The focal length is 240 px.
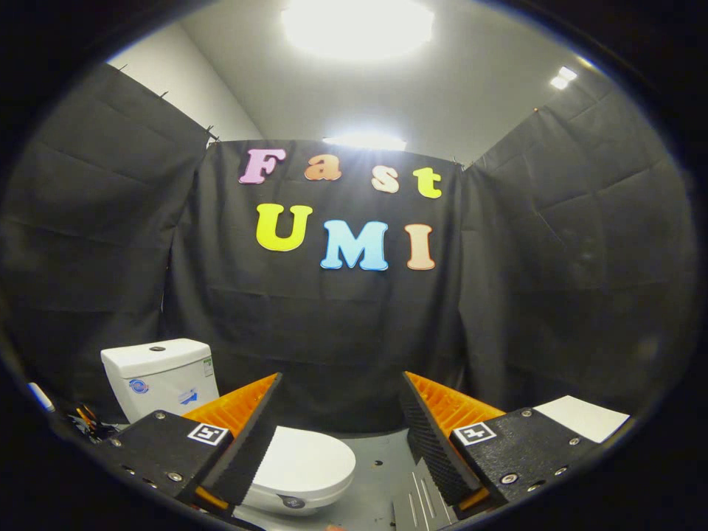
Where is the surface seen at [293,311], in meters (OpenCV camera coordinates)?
(-0.297, 0.260, 1.148)

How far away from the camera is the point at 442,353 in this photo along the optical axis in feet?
3.645

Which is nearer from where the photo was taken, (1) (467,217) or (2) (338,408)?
(2) (338,408)

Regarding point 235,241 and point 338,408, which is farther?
point 235,241

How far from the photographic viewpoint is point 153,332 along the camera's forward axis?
882 millimetres

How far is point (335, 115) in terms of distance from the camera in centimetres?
262.5

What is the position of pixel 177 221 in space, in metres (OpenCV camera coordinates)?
(-1.035, -0.310, 1.126)

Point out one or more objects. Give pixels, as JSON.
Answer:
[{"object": "grey floor", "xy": [379, 456]}]

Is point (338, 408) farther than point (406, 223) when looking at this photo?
No

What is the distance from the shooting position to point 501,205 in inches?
40.77

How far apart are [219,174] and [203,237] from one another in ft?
1.729

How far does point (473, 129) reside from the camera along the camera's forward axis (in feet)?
7.950

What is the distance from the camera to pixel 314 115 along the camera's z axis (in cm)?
263.9

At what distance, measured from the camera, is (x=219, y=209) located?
1.245m

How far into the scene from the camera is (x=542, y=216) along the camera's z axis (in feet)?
2.437

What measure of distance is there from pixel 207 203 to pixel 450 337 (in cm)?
161.1

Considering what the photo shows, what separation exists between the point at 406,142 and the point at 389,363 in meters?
3.296

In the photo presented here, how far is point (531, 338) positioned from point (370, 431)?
0.986 metres
